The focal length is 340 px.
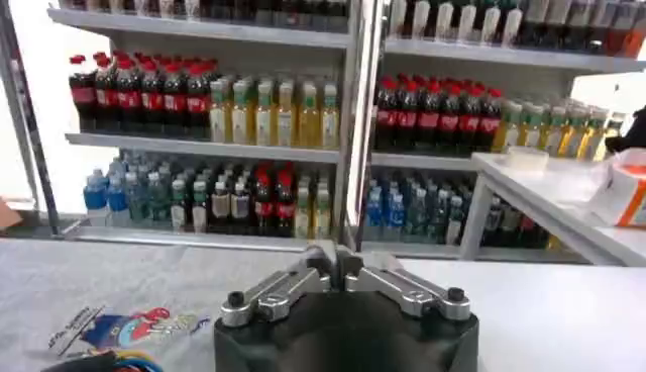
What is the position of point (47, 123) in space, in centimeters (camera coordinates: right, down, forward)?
(-142.0, -34.8, 168.0)

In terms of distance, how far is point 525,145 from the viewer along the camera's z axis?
1.143 meters

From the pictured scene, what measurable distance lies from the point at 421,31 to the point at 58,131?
5.939 feet

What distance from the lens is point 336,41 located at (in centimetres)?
101.7

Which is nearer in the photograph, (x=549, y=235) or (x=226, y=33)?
(x=226, y=33)

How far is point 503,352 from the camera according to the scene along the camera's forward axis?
0.280 metres

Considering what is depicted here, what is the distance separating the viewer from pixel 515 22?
103.0 cm

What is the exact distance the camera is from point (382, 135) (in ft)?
3.685

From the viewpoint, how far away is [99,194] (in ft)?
3.723

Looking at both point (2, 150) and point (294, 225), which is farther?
point (2, 150)

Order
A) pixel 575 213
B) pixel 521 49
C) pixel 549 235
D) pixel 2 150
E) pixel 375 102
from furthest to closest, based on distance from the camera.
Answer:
pixel 2 150, pixel 549 235, pixel 521 49, pixel 375 102, pixel 575 213

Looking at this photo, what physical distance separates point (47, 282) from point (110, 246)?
0.234ft

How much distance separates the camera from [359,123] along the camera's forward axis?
3.183 ft

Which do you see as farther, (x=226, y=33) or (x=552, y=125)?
(x=552, y=125)

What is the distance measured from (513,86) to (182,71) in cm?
129.2

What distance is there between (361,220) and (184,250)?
2.544 feet

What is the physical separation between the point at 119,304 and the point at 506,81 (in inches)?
60.52

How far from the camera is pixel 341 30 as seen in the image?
3.416 feet

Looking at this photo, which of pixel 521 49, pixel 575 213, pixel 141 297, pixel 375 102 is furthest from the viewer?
pixel 521 49

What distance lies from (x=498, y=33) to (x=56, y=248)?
1232 mm

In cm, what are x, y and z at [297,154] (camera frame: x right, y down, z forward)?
(-9.7, -12.4, 108.9)

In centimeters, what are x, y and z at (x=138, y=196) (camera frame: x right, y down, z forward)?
(-64.5, 1.4, 113.7)

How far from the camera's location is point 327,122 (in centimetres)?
108.6
